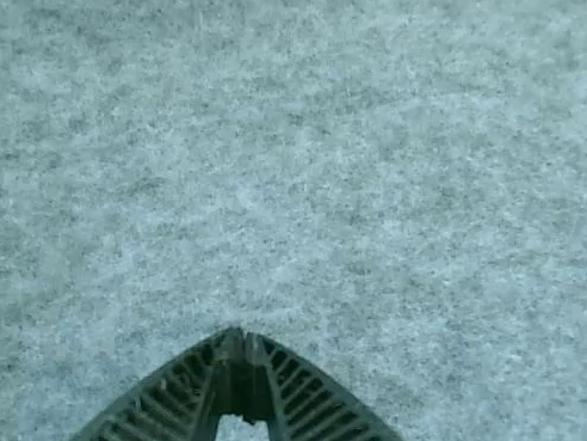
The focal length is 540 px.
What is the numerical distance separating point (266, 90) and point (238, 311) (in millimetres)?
79

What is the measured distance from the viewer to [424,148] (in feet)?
0.58

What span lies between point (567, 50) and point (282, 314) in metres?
0.14

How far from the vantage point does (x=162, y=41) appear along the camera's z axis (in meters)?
0.20

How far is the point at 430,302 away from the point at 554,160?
0.06 m

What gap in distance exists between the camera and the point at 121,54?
0.20 meters

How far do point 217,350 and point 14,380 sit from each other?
75 mm

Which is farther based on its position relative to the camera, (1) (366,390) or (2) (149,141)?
(2) (149,141)

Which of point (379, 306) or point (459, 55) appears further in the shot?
point (459, 55)

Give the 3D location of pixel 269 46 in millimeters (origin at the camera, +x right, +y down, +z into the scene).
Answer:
(-9, -63, 196)

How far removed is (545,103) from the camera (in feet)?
0.60

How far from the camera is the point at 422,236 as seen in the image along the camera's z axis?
16.5 cm

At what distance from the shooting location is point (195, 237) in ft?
0.55

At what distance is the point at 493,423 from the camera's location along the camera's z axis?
0.14 metres

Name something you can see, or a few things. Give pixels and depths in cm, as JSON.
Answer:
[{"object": "grey tabletop", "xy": [362, 134], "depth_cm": 18.0}]

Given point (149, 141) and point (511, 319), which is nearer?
point (511, 319)

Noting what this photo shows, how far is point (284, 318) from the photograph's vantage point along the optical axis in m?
0.16

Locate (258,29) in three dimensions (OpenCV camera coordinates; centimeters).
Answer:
(-1.3, -7.0, 19.9)
